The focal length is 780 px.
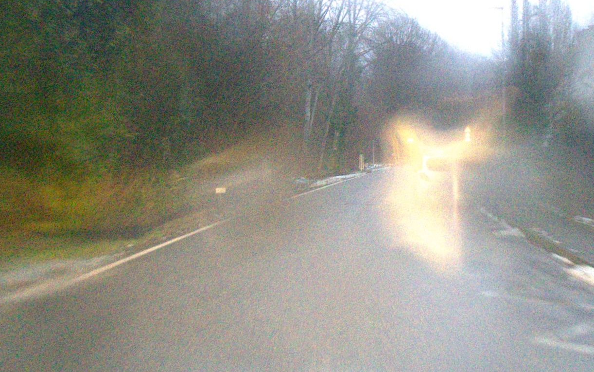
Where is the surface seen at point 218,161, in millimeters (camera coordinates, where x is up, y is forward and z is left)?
(798, 27378, 2722)

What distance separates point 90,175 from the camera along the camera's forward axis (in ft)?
52.9

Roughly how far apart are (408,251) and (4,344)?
6965 mm

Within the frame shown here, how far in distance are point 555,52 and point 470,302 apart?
90.9 ft

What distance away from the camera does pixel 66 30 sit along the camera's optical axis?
40.2 ft

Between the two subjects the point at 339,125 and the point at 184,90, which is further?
the point at 339,125

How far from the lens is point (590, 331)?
6.84 metres

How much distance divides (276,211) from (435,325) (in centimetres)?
1291

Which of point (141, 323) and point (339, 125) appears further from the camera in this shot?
point (339, 125)

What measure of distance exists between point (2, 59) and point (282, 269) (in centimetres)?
469

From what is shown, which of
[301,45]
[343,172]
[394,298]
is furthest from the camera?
[343,172]

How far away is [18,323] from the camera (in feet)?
24.1

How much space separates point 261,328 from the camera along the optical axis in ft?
23.5

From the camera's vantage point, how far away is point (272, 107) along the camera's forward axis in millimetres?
38734

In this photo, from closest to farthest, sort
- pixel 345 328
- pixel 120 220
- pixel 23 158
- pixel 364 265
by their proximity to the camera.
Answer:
1. pixel 345 328
2. pixel 364 265
3. pixel 23 158
4. pixel 120 220

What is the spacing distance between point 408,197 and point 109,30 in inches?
414

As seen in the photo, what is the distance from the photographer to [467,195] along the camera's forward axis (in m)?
22.0

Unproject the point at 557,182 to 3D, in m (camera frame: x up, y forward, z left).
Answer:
(0.06, 19.14, -6.46)

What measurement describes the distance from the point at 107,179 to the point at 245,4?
10596mm

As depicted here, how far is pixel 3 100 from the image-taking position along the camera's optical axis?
11.2 meters

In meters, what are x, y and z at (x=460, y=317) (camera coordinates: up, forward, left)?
(-1.19, 7.44, -1.56)

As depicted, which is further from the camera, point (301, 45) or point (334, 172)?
point (334, 172)

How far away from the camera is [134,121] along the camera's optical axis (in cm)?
1779
